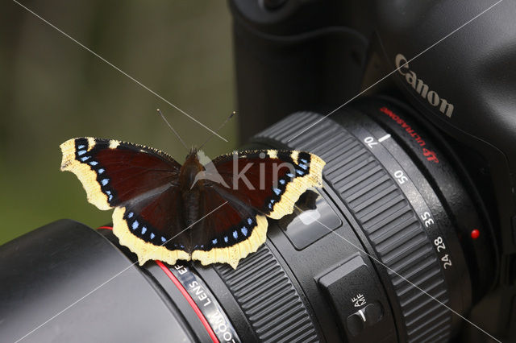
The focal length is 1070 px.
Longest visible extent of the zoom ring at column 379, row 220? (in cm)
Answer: 7.8 centimetres.
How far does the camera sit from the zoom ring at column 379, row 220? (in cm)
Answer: 31.1 centimetres.
